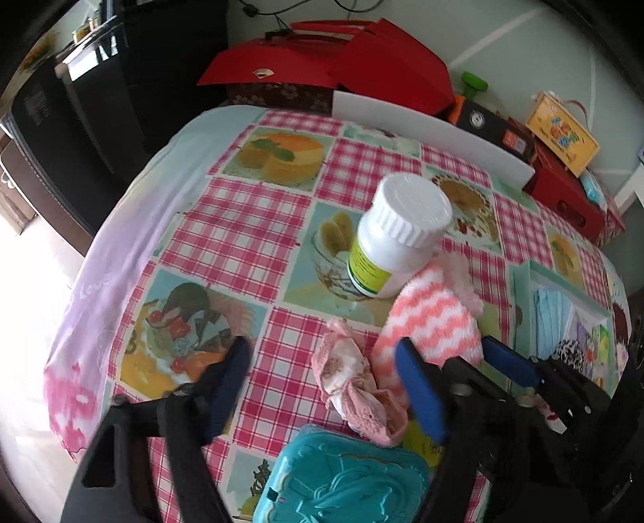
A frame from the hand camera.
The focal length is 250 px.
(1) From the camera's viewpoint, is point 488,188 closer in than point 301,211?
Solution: No.
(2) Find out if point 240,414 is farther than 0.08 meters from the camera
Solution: Yes.
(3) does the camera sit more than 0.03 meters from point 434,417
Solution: Yes.
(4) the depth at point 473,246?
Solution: 0.246 meters.
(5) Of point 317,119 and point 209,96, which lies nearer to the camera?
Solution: Point 317,119.
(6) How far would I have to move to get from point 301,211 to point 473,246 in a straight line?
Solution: 0.200 meters.
